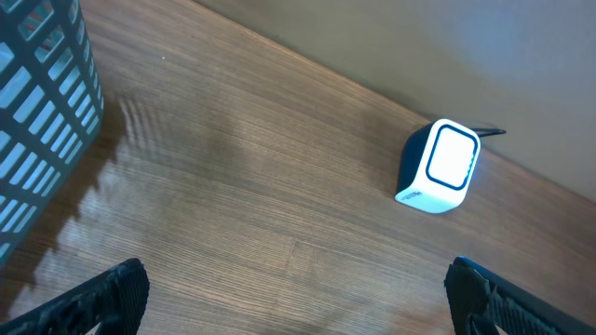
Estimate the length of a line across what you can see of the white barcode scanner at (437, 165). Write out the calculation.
Actual size ~ 13.8 cm
Edges: (412, 206), (463, 125)
Apparent size = sqrt((463 - 412)**2 + (206 - 125)**2) = 96 px
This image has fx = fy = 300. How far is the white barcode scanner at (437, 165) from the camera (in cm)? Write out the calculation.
Distance = focal length * actual size / apparent size = 300 * 13.8 / 96 = 43.1 cm
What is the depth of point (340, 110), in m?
0.487
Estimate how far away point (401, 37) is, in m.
0.414
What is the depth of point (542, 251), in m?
0.543
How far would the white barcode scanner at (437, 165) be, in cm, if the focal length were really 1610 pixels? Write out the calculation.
Distance = focal length * actual size / apparent size = 1610 * 13.8 / 96 = 231.4 cm
